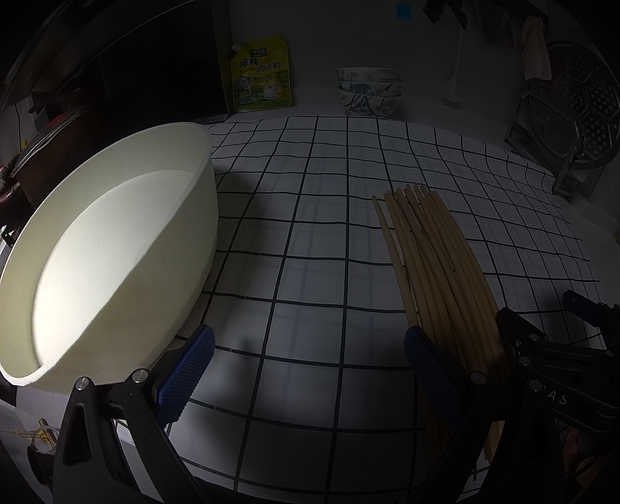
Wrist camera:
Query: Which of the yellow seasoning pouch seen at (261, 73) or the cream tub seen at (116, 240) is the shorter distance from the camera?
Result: The cream tub.
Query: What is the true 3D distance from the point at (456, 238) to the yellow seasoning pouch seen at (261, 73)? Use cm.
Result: Roughly 47.2 centimetres.
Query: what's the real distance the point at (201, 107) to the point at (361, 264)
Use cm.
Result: Roughly 47.2 centimetres.
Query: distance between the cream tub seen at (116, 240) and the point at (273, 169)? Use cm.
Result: Roughly 18.6 centimetres.
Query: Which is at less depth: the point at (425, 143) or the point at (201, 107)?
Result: The point at (425, 143).
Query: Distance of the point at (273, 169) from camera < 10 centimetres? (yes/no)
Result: No.
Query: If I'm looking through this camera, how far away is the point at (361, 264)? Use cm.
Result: Roughly 17.4 centimetres.
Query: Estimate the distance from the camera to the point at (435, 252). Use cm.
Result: Roughly 17.6 centimetres.
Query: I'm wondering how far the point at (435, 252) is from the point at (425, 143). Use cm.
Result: Roughly 21.9 centimetres.
